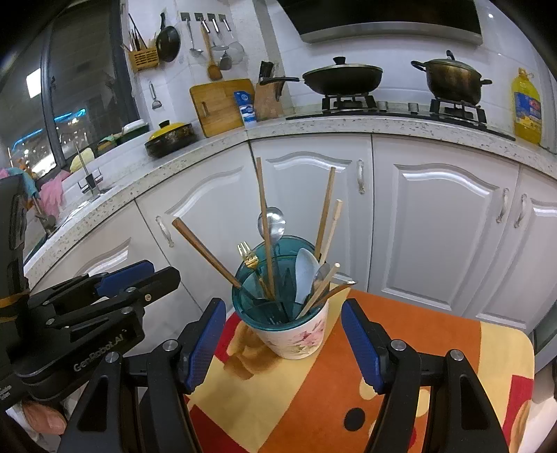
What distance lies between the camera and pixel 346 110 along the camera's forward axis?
655 millimetres

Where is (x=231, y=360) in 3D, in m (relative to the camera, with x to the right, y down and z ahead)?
(-0.079, 0.180, 0.303)

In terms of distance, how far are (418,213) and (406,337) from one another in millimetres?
414

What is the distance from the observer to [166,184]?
52.3 centimetres

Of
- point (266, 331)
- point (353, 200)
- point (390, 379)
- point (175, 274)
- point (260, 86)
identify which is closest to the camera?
point (390, 379)

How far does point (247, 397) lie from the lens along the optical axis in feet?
0.819

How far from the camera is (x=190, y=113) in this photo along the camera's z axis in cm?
85.6

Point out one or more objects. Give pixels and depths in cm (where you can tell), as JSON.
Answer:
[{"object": "wok", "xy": [341, 78], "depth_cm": 55.4}, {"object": "speckled counter", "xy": [348, 125], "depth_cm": 48.2}, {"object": "pale blue spoon", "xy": [306, 268], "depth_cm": 25.9}, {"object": "oil bottle", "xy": [527, 108]}, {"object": "patterned tablecloth", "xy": [417, 330], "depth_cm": 26.8}, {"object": "sink tap", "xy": [91, 181]}]

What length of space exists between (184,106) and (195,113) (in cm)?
11.2

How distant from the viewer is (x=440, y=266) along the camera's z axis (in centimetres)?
57.0

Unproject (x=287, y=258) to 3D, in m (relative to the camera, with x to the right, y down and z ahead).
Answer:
(0.010, 0.016, 0.296)

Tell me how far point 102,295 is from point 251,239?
76.9 cm

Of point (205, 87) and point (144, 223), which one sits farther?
point (205, 87)

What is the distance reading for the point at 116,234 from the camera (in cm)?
43.7

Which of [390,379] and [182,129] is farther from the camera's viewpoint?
[182,129]

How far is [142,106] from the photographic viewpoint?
2.550ft

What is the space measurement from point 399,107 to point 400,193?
610 mm

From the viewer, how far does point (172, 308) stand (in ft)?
2.067
